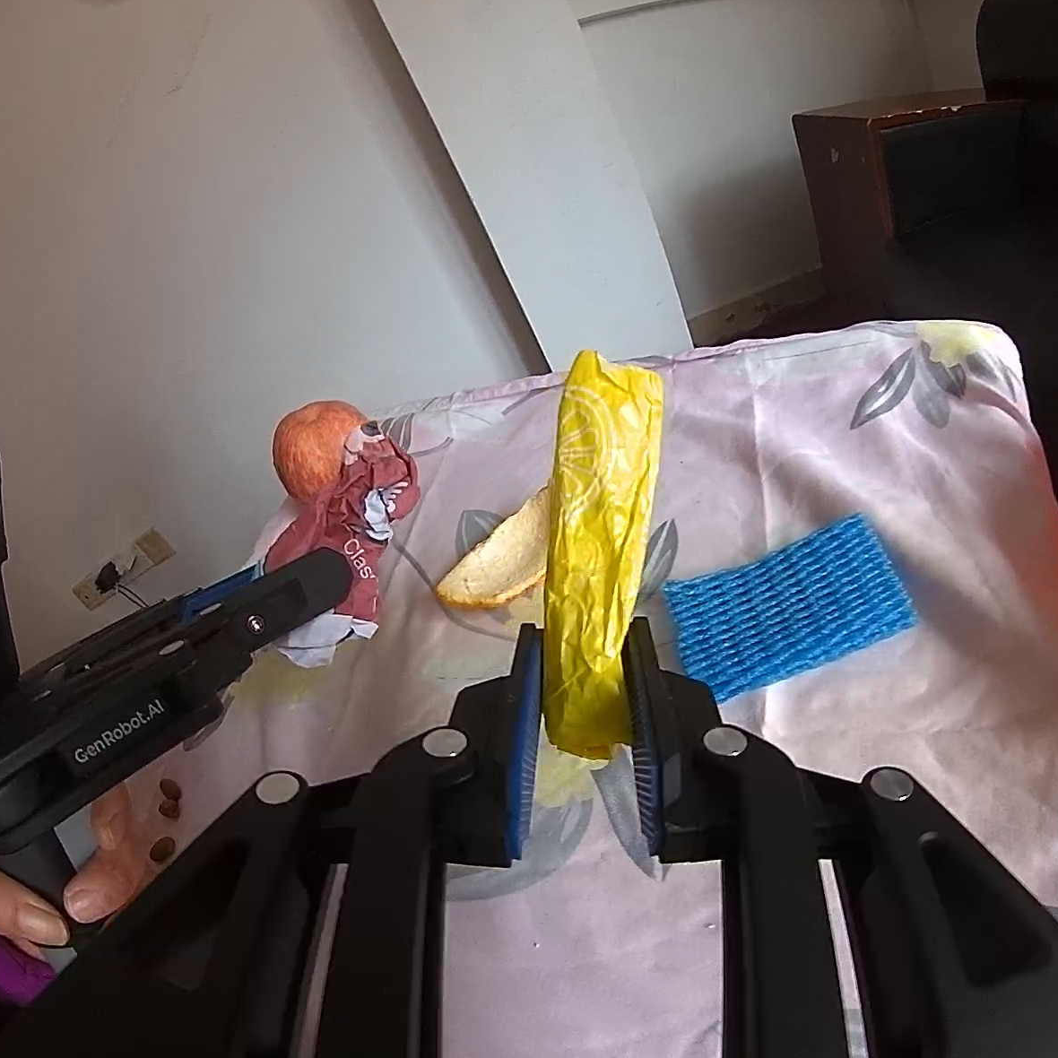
Query: If a robot sorting these two by position mixed up its rule and ordered them right-to-left instead of left-to-right, which comes first, the apple or the yellow plastic wrapper?
(A) the apple
(B) the yellow plastic wrapper
Result: B
Query: If the hand sits mid-frame, which side of it, left or right, has more room to spare because of the apple?
(A) right
(B) left
Result: A
Query: Switching sharp focus from the apple to the yellow plastic wrapper, should the focus distance move farther or nearer?
(A) farther
(B) nearer
Result: B
